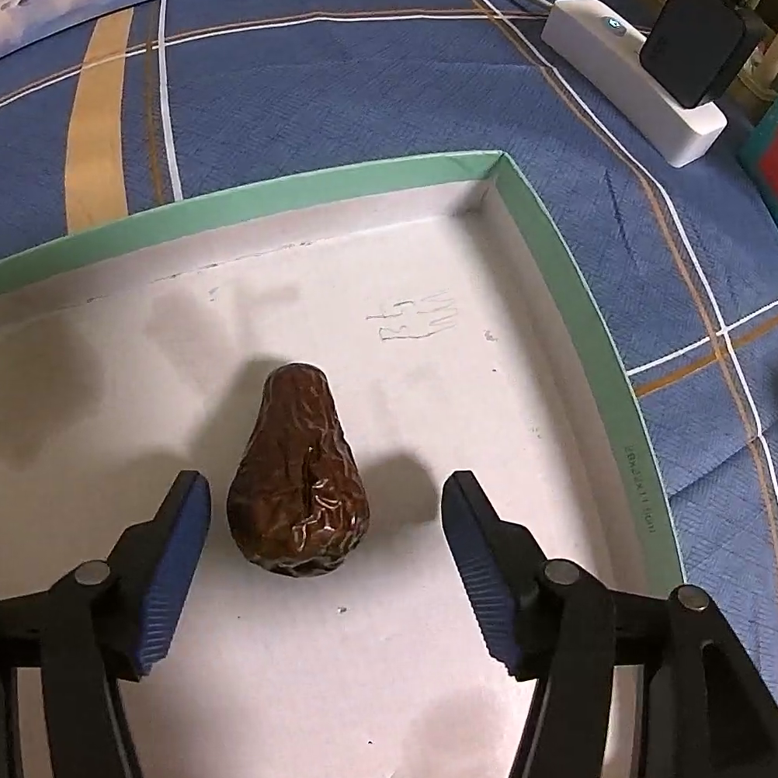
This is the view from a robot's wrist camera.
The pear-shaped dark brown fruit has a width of 1.2 inches.
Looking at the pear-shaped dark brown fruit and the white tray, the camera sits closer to the pear-shaped dark brown fruit.
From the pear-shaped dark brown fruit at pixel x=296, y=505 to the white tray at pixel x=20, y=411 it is 4.2 inches.
